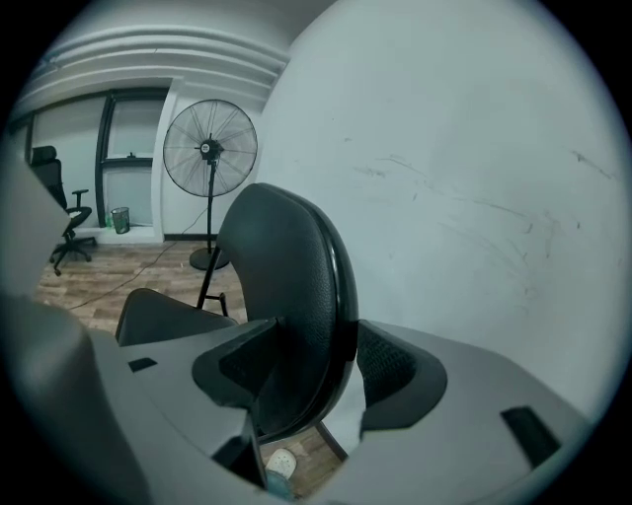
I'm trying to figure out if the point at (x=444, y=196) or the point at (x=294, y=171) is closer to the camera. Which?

the point at (x=444, y=196)

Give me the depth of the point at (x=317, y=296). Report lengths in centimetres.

9.5 cm

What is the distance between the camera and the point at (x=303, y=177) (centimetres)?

51.9 cm

